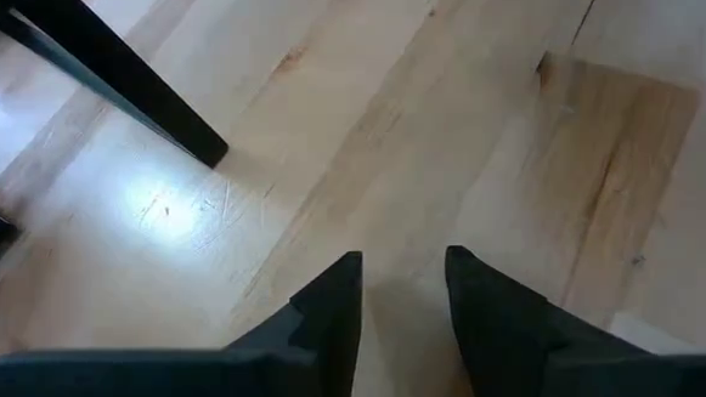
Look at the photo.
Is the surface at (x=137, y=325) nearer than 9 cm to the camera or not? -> Nope.
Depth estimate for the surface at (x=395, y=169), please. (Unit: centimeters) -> 11.8 cm.
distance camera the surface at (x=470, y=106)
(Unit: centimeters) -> 12.0 cm.
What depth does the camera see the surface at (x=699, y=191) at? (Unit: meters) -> 0.093 m.
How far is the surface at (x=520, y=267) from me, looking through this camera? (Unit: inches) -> 3.9 in.
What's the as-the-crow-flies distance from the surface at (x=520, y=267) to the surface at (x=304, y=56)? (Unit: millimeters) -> 104 mm.
